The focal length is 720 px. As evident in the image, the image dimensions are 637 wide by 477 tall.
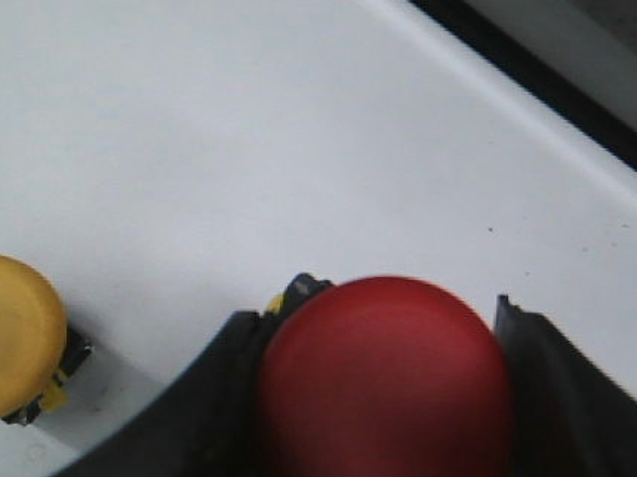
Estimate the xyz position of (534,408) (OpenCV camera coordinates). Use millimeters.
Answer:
(30, 24, 101)

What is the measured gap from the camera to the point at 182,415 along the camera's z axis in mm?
89

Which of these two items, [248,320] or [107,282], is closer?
[248,320]

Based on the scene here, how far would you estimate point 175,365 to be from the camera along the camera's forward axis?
9.88 inches

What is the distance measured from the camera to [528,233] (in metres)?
0.291

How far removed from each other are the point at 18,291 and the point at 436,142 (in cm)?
17.0

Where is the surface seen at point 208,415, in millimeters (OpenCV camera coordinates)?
(-13, 21, 89)

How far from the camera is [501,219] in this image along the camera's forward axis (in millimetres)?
289

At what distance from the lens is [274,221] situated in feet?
0.878

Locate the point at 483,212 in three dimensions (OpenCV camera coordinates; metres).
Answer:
(0.066, -0.010, 0.288)

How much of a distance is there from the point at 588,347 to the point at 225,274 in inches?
5.78

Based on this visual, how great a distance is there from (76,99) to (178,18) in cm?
4.8

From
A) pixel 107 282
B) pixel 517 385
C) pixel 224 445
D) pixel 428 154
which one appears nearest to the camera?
pixel 224 445

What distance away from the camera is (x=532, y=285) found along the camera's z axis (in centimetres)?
28.7

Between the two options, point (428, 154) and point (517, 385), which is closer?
point (517, 385)

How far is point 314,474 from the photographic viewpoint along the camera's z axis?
10.0 centimetres

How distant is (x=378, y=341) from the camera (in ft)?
0.343

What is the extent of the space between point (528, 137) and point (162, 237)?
0.154m

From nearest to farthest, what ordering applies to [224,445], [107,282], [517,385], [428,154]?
[224,445], [517,385], [107,282], [428,154]

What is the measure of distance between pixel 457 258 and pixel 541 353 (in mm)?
180

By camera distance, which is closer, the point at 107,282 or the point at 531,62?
the point at 107,282

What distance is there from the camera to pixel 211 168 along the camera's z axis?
26.6 cm

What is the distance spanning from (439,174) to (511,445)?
7.49 inches
